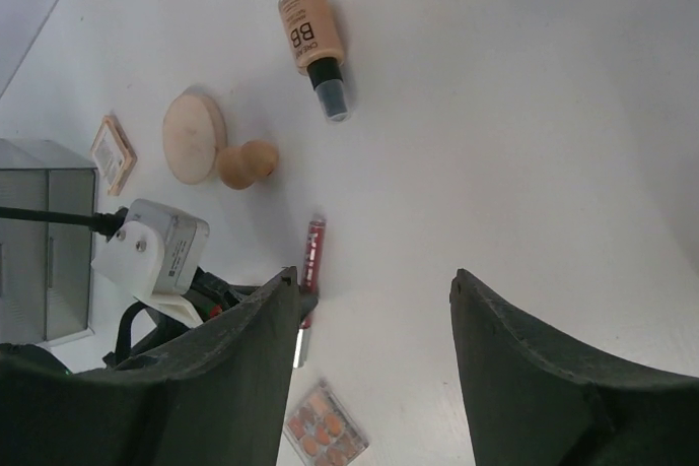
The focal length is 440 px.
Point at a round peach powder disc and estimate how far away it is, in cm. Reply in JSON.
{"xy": [192, 129], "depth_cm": 42.6}
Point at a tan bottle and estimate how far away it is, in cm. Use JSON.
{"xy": [302, 6], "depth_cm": 30.6}
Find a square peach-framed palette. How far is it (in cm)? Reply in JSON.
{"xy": [327, 439], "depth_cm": 38.2}
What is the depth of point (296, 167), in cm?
37.0
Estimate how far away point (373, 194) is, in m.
0.330
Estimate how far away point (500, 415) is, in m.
0.091
